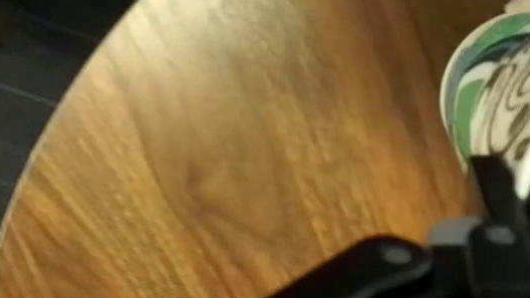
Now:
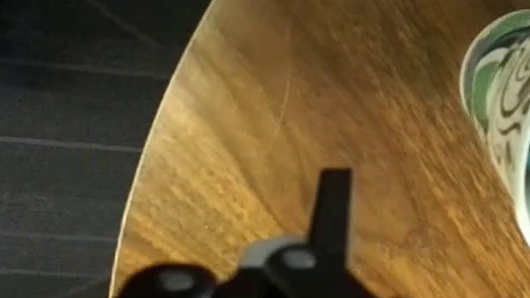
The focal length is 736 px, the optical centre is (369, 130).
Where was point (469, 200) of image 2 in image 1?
[334, 216]
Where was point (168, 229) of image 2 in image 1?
[68, 174]
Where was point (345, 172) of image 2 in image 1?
moved
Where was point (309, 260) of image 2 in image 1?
on the gripper
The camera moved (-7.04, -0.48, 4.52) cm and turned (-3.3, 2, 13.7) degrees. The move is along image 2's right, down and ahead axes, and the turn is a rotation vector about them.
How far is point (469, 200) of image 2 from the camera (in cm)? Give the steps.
Match in image 1: (334, 216)
Lens distortion: small
With the camera's turn undone = (334, 216) rotated by (3.3, -2, -13.7) degrees = (325, 183)
Shift in x = 325 - 469 = -144 px
Pixels from centre = 325 - 369 = -44 px
Depth = (focal length * move right - pixels from centre * move ahead) / shift = (736 * (-7.04) - (-44) * 4.52) / (-144) = (-5181.44 - (-198.88)) / (-144) = -4982.56 / (-144) = 34.6 cm
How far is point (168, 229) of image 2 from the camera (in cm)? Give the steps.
Match in image 1: (68, 174)
Lens distortion: small
With the camera's turn undone = (68, 174) rotated by (3.3, -2, -13.7) degrees = (54, 206)
Shift in x = 54 - 168 = -114 px
Pixels from centre = 54 - 369 = -315 px
Depth = (focal length * move right - pixels from centre * move ahead) / shift = (736 * (-7.04) - (-315) * 4.52) / (-114) = (-5181.44 - (-1423.8)) / (-114) = -3757.64 / (-114) = 33.0 cm
